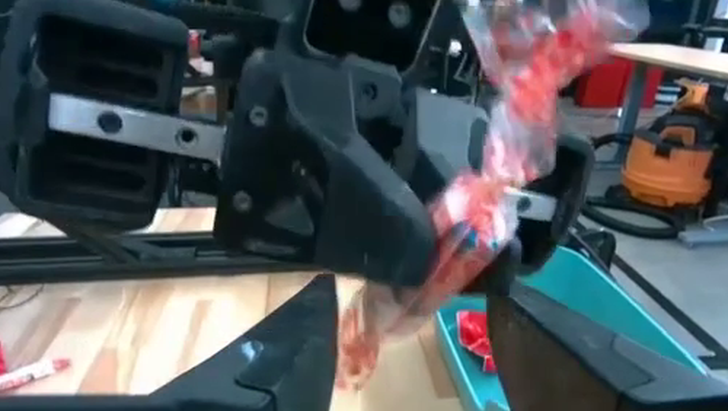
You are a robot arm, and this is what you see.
Q1. Is the spot at pixel (91,287) or is the spot at pixel (348,42) the farther one from the camera?
A1. spot at pixel (91,287)

Q2. Is the spot at pixel (171,341) or is the spot at pixel (631,168) the farther one from the camera?
A2. spot at pixel (631,168)

Q3. Is the spot at pixel (51,105) or is the spot at pixel (19,229) the farther one from the camera?
A3. spot at pixel (19,229)

Q4. Find the distance between the spot at pixel (53,123) and the spot at pixel (91,287). Give it in mm.
A4. 447

Q5. What depth would a depth sensor at the camera report for the spot at pixel (53,123), in mm?
A5. 125

Q6. How far do you reckon the spot at pixel (19,229) is from the spot at pixel (348,42), in mm?
A6. 616

